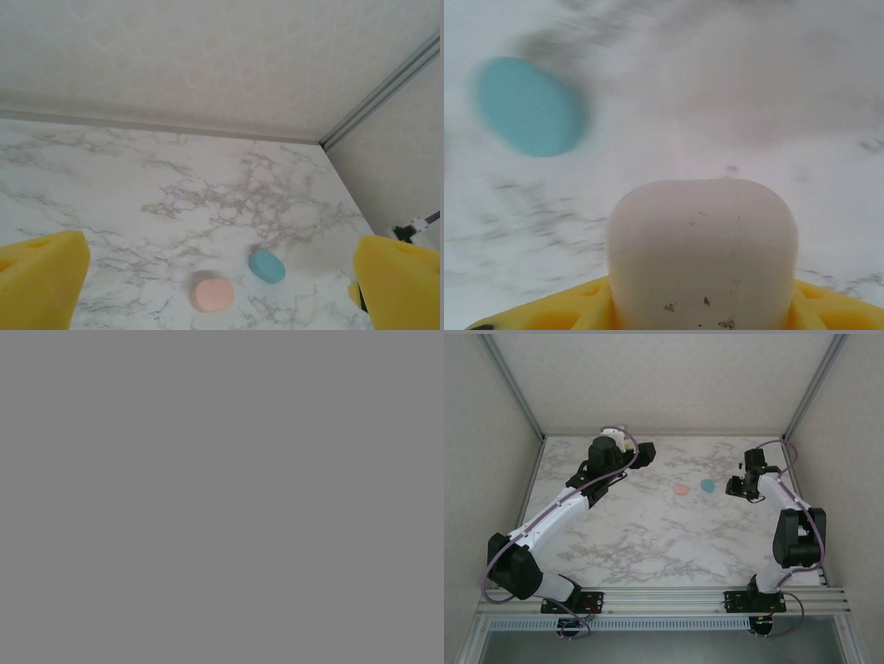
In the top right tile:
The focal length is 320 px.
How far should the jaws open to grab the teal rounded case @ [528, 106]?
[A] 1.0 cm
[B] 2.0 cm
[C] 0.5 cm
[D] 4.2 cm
D
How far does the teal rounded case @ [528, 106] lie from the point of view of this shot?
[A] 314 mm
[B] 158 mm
B
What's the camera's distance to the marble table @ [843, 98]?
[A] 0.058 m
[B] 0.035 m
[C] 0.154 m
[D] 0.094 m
C
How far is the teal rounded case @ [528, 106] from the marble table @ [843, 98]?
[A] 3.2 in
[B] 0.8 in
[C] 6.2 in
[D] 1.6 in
C
